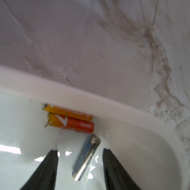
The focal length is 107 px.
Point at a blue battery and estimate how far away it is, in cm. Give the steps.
Pixel: (86, 157)
Endpoints: (73, 178), (97, 135)
Span in pixels = √((97 - 73)² + (178 - 135)²) = 49 px
Actual span ≈ 4.8 cm
Distance from the camera = focal length × actual span / span in pixels = 107 × 4.8 / 49 = 10.5 cm
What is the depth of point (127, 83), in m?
0.112
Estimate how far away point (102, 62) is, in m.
0.100
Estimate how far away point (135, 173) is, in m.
0.141
